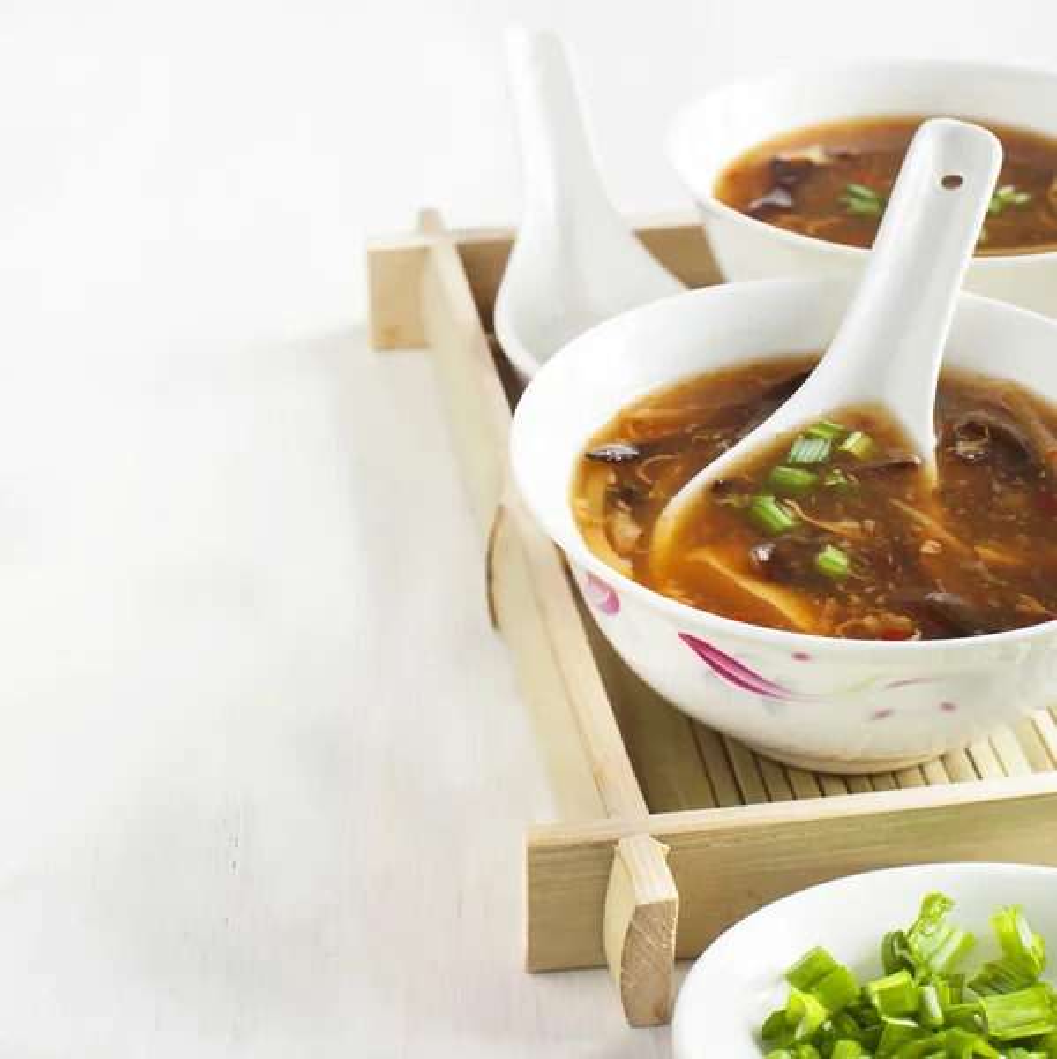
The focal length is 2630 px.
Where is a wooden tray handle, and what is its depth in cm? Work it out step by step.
Position in the image: (641, 929)
Endpoints: (637, 835), (644, 1024)
Size in pixels = sqrt((644 - 637)^2 + (1024 - 835)^2) = 189 px
Actual size: about 3.5 cm
Distance = focal length * actual size / size in pixels = 2630 * 3.5 / 189 = 48.7 cm
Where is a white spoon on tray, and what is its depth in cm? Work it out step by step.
Position in the image: (888, 309)
Endpoints: (662, 567), (997, 143)
Size in pixels = sqrt((997 - 662)^2 + (567 - 143)^2) = 540 px
Actual size: about 11.5 cm
Distance = focal length * actual size / size in pixels = 2630 * 11.5 / 540 = 56.0 cm
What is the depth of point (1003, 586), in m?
0.500
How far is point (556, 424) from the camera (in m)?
0.537
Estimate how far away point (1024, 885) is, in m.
0.484
